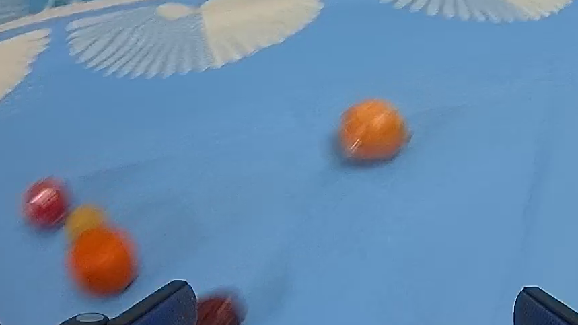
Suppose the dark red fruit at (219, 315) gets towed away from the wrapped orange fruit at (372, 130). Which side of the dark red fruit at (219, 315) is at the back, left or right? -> right
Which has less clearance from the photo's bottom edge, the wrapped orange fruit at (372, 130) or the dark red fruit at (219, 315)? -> the dark red fruit
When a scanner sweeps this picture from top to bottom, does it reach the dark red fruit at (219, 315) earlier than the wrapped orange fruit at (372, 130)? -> no
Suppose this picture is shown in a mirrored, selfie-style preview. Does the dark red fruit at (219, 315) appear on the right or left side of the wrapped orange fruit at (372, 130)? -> right
